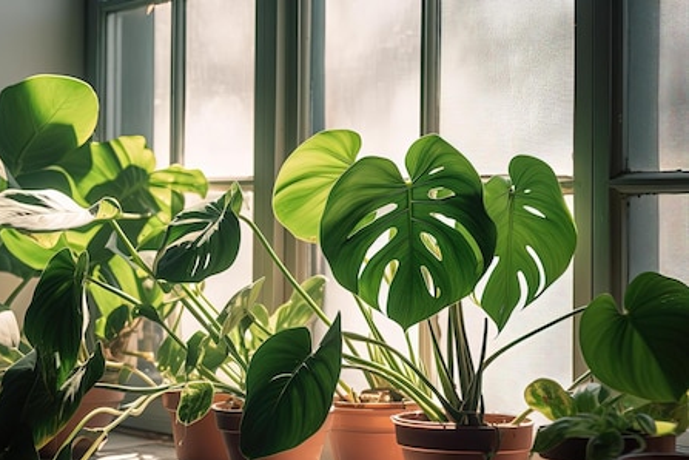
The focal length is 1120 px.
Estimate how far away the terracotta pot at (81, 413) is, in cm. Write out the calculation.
Opposite edges: (105, 389), (49, 458)
Physical span ≈ 15.4 cm
Span in pixels = sqrt((105 - 49)^2 + (458 - 389)^2) = 89 px
Distance from the camera = focal length * physical span / span in pixels = 1120 * 15.4 / 89 = 193.8 cm
